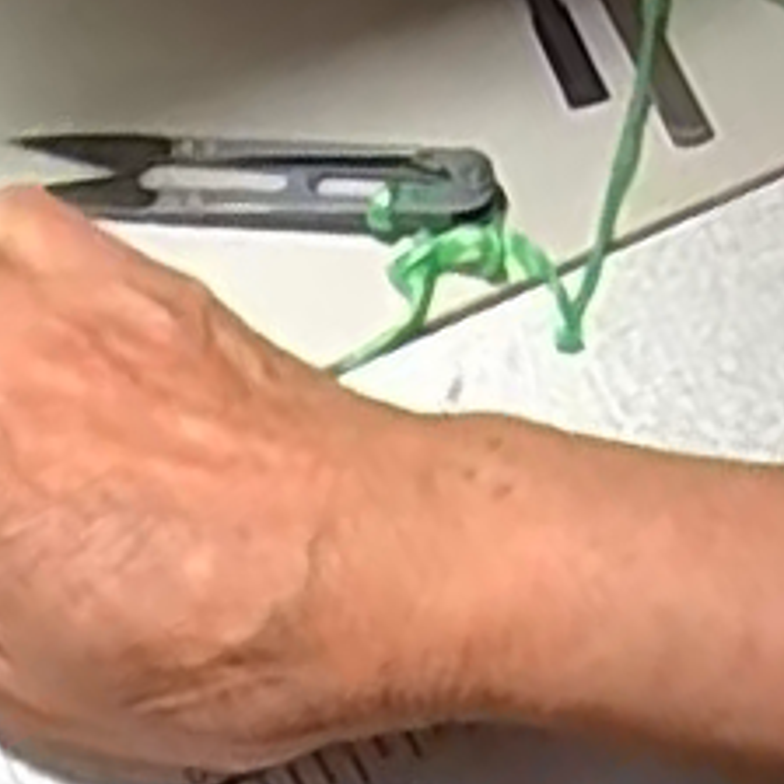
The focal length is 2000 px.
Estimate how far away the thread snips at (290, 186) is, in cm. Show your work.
Edges: (50, 183), (506, 205)
Physical span ≈ 9.4 cm
Apparent span = √((506 - 50)² + (205 - 183)²) = 457 px
Distance from the camera = focal length × physical span / apparent span = 2000 × 9.4 / 457 = 41.1 cm
